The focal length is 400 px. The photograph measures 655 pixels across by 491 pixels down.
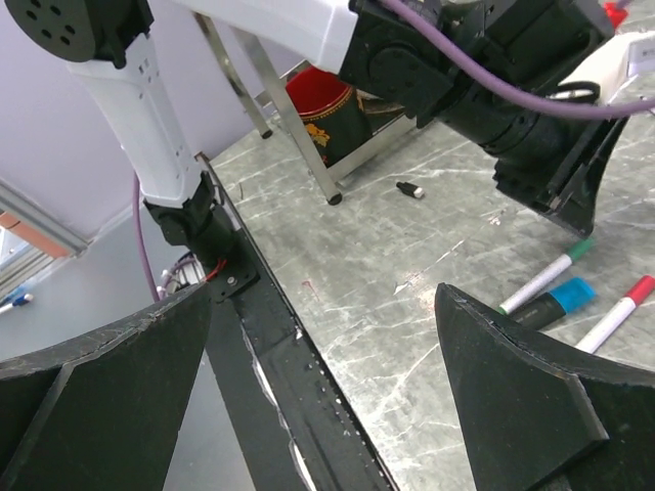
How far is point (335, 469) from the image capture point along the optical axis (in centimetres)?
37.7

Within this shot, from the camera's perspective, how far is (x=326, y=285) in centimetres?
51.0

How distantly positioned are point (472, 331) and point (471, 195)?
0.425m

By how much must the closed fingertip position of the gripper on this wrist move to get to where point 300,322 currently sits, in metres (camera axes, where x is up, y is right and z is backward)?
(-0.079, -0.038, -0.347)

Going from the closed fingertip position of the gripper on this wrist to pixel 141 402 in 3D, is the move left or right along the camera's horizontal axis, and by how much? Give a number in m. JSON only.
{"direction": "left", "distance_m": 0.042}

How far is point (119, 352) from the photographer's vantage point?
0.088m

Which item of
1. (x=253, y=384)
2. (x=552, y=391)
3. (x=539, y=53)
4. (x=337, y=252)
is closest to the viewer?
(x=552, y=391)

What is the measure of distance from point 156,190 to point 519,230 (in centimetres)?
42.6

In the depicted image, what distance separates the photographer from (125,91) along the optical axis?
36.5cm

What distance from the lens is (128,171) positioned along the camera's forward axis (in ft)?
2.554

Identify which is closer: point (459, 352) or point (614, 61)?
point (459, 352)

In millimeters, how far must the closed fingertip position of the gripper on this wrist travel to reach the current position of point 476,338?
61

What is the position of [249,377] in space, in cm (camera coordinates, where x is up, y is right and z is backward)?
(-15.7, -10.1, -47.0)

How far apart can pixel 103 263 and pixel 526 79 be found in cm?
73.8

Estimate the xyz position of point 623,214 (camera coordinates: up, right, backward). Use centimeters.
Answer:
(3.1, 30.1, -41.5)

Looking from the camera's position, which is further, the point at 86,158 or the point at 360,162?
the point at 86,158

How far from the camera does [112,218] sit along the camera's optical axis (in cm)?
80.4

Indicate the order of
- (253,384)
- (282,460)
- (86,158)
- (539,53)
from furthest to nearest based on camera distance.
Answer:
1. (86,158)
2. (253,384)
3. (282,460)
4. (539,53)

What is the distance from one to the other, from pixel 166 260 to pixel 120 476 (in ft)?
2.049

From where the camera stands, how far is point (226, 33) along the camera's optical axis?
0.719 m

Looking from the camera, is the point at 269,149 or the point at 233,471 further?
the point at 269,149

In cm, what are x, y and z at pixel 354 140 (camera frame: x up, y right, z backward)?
(14.5, 2.7, -56.5)

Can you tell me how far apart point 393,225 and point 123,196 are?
1.896 ft

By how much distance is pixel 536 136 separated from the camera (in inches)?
12.38

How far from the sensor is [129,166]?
0.774 meters

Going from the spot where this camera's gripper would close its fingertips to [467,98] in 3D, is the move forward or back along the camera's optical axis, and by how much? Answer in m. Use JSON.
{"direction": "forward", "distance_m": 0.138}

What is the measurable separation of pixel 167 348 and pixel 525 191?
1.068ft
